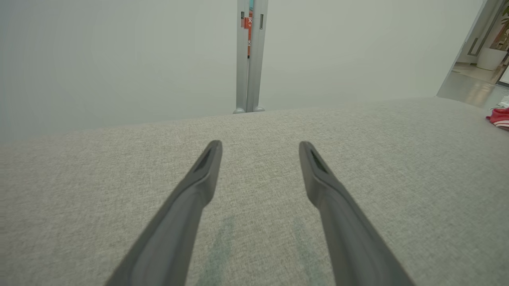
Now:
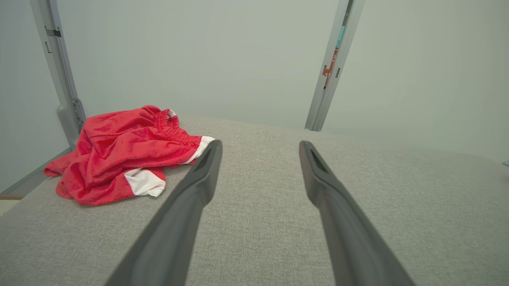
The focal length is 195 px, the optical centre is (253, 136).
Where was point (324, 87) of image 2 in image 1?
[248, 46]
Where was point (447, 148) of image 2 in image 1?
[386, 95]
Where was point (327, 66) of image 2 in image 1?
[245, 14]
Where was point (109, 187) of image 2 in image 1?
out of view
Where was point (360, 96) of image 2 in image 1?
[294, 52]
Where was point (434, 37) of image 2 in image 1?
out of view
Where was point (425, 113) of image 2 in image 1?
[364, 60]
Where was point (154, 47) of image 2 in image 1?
out of view
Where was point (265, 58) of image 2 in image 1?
[144, 11]
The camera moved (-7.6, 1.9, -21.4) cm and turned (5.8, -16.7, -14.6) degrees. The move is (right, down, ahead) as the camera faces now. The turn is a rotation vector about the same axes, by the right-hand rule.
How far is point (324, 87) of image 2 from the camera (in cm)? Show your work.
Same point in image 1: (248, 46)
Lens distortion: small
Without the rotation = (248, 46) rotated by (-5.8, 16.7, 14.6) degrees = (326, 74)
Disparity in y = 74 - 87 = -13 px
Pixels from centre = 74 - 136 = -62 px
Depth = (focal length * move down - pixels from centre * move ahead) / disparity = (195 * 1.9 - (-62) * (-21.4)) / (-13) = (370.5 - 1326.8) / (-13) = -956.3 / (-13) = 73.6 cm
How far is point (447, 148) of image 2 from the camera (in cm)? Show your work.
Same point in image 1: (386, 95)
Lens distortion: too large to triangulate
Estimated depth ≈ 82.9 cm
